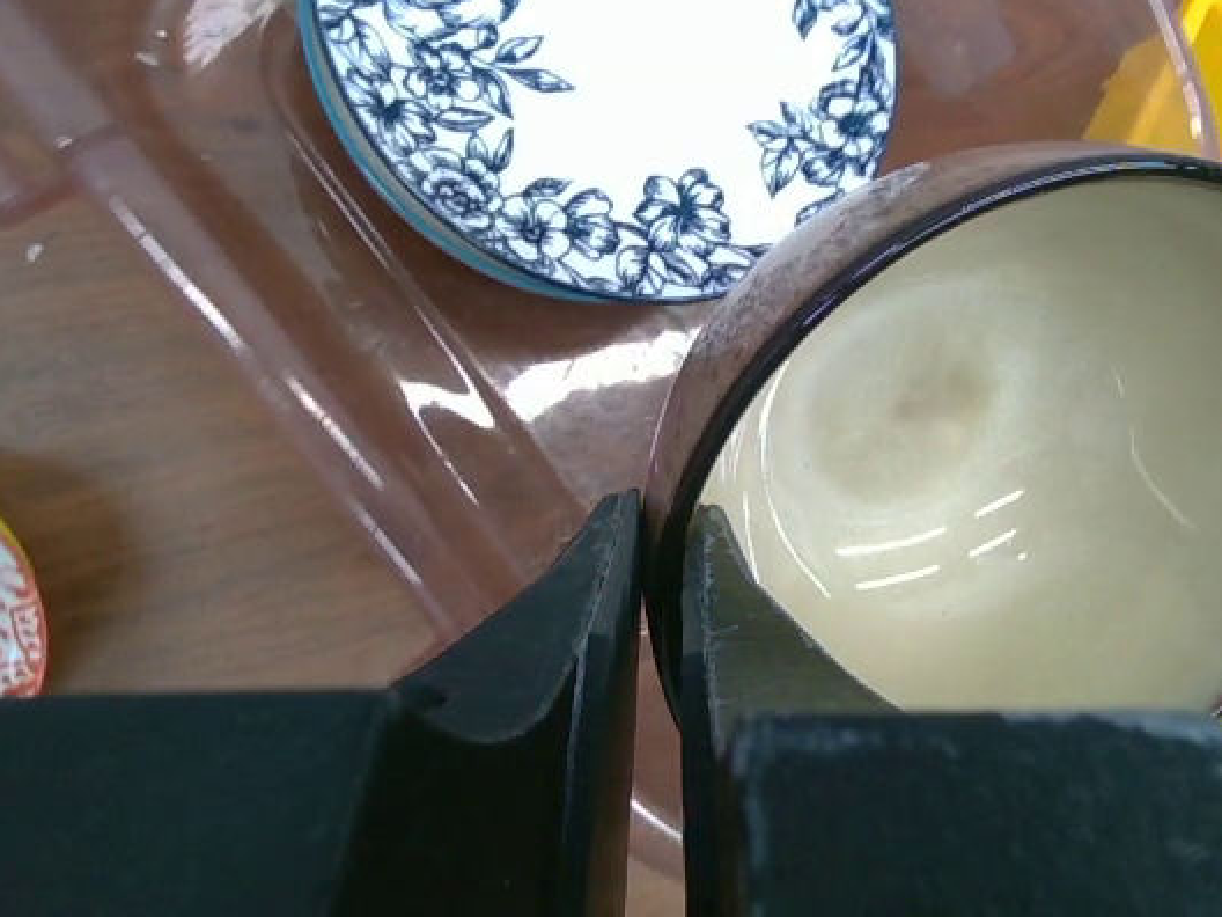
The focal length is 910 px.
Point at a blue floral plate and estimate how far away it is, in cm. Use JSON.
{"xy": [600, 24], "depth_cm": 33.1}
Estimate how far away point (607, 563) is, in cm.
10.9
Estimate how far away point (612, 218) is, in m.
0.322
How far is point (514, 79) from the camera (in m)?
0.314
